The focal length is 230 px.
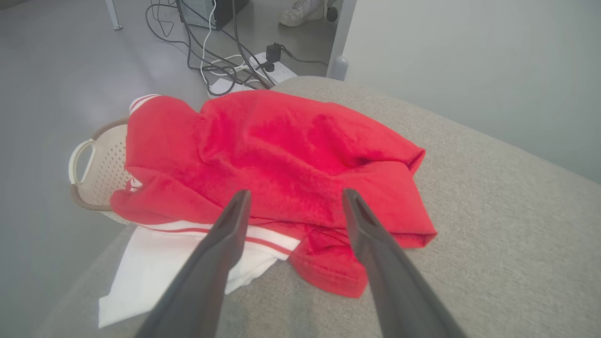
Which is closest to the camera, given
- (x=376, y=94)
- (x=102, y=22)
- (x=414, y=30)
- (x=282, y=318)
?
(x=282, y=318)

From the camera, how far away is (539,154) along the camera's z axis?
52.6 cm

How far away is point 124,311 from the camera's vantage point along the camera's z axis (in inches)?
6.05

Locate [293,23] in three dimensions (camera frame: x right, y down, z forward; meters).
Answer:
(-0.036, -0.851, 1.247)

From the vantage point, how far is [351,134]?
0.198 m

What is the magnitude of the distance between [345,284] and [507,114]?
0.603 meters

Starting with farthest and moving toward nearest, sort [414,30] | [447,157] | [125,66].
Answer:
[125,66] → [414,30] → [447,157]

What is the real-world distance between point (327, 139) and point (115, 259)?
20.0cm

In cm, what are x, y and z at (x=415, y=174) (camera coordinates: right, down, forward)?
(11.8, -0.5, 23.3)

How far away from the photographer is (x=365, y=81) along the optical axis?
0.619m

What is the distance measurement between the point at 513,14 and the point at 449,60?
125mm

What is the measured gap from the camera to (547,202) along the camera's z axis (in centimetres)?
23.1

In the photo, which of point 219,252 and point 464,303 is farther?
point 464,303

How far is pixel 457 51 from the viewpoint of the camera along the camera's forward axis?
47.2 cm

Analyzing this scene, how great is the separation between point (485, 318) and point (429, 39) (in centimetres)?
53.2

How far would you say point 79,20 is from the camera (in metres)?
1.147

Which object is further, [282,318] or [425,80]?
[425,80]

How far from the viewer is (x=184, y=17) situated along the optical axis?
1047mm

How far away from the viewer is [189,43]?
1.048m

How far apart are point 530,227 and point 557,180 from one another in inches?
4.45

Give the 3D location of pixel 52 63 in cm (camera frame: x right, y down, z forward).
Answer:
(-108.4, -50.8, 94.5)

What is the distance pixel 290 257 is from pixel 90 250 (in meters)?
0.644

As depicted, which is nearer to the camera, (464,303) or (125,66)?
(464,303)
